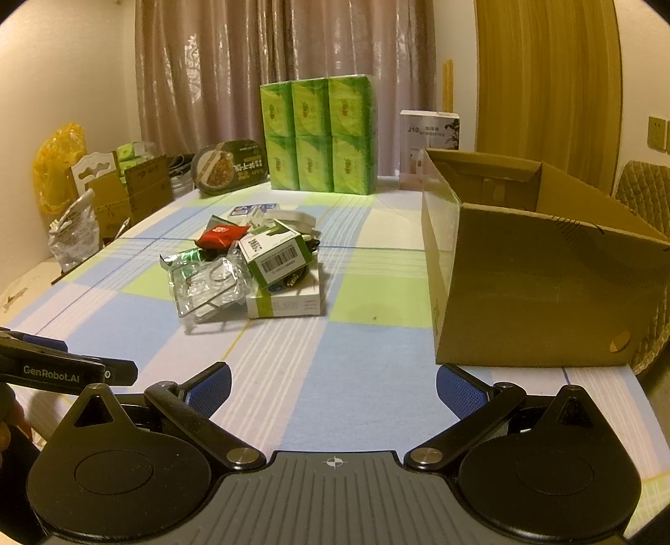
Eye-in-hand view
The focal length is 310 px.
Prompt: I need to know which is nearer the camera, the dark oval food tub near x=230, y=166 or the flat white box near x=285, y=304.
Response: Should be the flat white box.

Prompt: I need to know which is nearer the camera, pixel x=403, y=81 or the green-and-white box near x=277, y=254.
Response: Should be the green-and-white box near x=277, y=254.

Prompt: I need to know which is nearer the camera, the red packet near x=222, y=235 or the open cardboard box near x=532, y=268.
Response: Should be the open cardboard box.

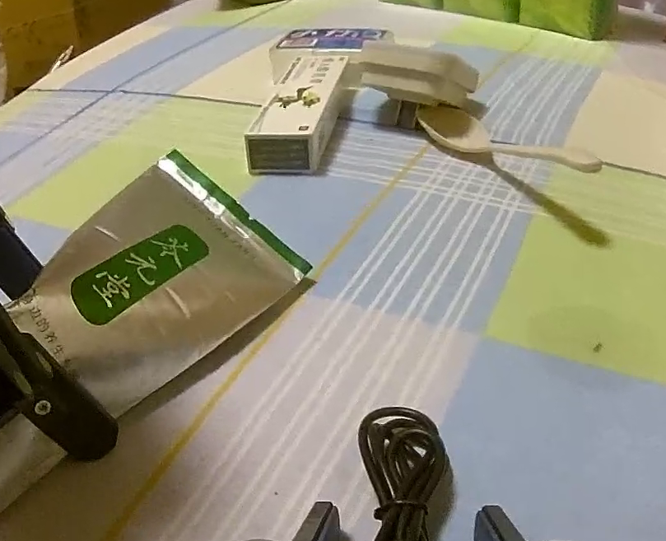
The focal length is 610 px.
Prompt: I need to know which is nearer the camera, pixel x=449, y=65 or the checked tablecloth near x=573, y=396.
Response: Should be the checked tablecloth near x=573, y=396.

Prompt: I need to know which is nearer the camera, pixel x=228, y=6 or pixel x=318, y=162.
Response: Should be pixel x=318, y=162.

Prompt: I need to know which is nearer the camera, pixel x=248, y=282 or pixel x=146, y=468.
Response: Should be pixel x=146, y=468.

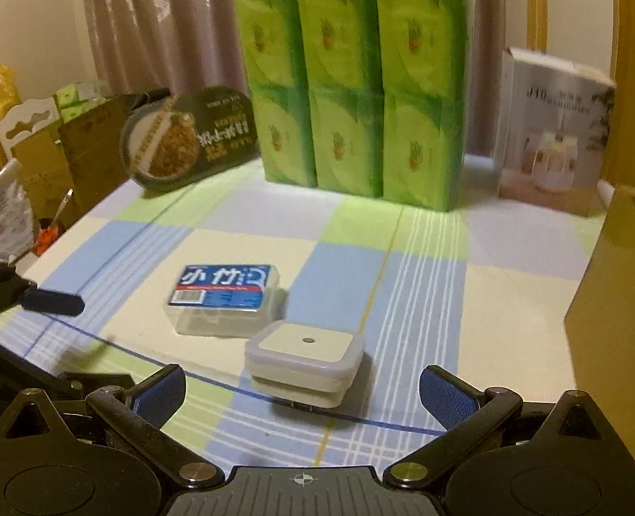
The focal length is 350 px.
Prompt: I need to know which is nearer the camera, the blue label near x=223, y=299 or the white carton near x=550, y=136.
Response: Should be the blue label.

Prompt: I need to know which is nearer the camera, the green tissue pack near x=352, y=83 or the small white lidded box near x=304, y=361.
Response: Should be the small white lidded box.

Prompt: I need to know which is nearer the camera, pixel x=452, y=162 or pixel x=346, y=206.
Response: Should be pixel x=452, y=162.

